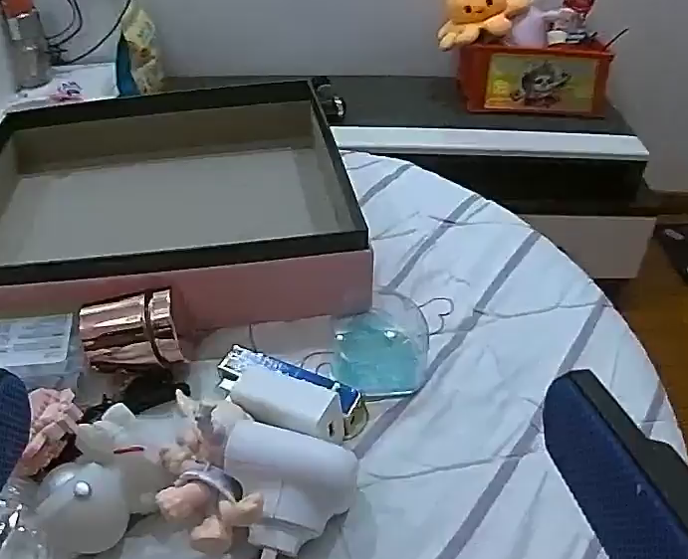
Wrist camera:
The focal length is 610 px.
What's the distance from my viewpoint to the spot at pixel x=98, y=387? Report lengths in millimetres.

It's roughly 318 millimetres from the lens.

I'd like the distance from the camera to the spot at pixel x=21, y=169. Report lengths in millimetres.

The depth is 499 millimetres.

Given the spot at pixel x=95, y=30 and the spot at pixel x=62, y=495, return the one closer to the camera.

The nearer one is the spot at pixel x=62, y=495.

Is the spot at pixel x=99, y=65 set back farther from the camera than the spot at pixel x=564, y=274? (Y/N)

Y

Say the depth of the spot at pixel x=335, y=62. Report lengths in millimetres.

1443 millimetres.

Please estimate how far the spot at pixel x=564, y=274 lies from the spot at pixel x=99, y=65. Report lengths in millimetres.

About 1367 millimetres, straight-line.

